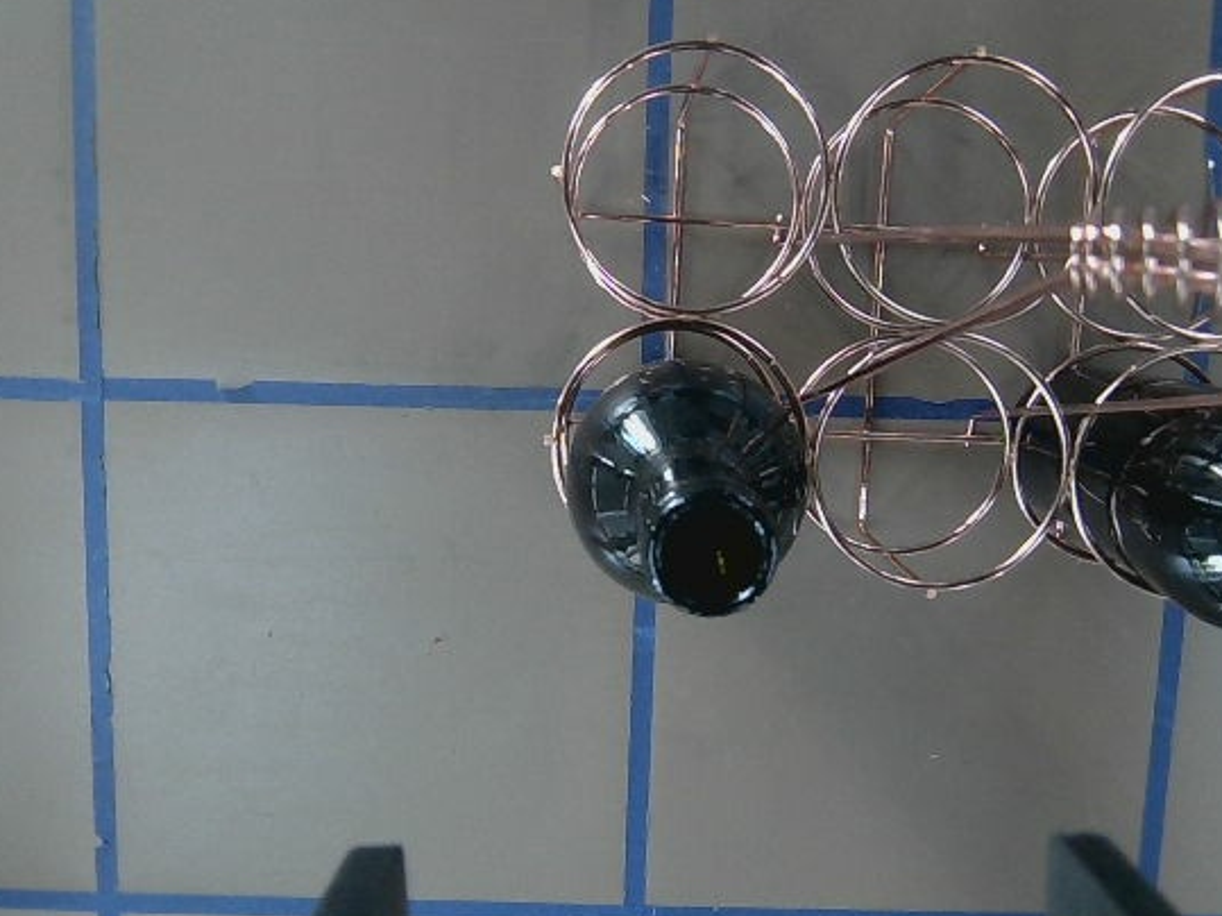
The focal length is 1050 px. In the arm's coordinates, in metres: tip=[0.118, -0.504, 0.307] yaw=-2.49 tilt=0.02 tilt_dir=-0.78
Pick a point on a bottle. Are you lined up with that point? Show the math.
Bottle: pixel (679, 416)
Going straight down, the gripper lands at: (674, 558)
Offset right in the picture ≈ -0.002 m
Offset up in the picture ≈ 0.065 m
Picture right, in the arm's axes = (cos(yaw), sin(yaw)) = (cos(-2.49), sin(-2.49)) = (-0.795, -0.606)
Picture up, in the arm's axes = (-sin(yaw), cos(yaw)) = (0.606, -0.795)
Move = offset right × picture right + offset up × picture up = -0.002 × (-0.795, -0.606) + 0.065 × (0.606, -0.795) = (0.041, -0.050) m
Goal = tip + move = (0.118, -0.504) + (0.041, -0.050) = (0.159, -0.554) m
Length of the move = √(0.041² + (-0.050)²) = 0.065 m
Lined up (within 0.02 m)? 0.065 ≥ 0.02, so no
